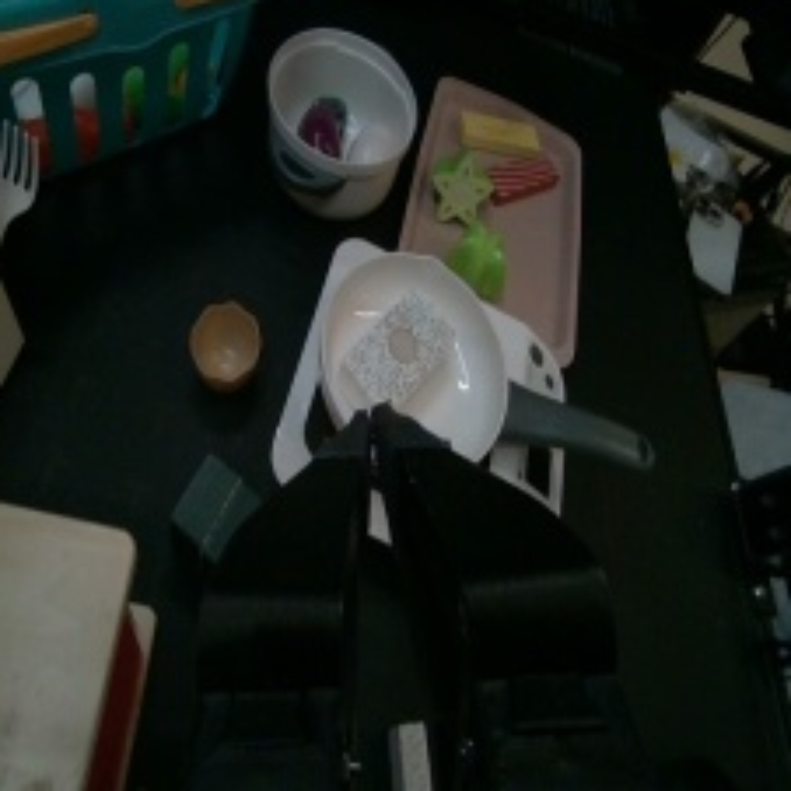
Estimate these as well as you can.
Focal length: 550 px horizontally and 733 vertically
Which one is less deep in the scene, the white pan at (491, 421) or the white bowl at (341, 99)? The white pan.
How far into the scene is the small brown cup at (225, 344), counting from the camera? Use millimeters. Its depth is about 361 millimeters.
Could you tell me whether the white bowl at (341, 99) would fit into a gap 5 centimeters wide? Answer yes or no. no
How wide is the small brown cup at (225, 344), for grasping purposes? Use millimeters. About 44 millimeters across.
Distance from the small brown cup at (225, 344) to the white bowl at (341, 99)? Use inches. Close to 8.4 inches.
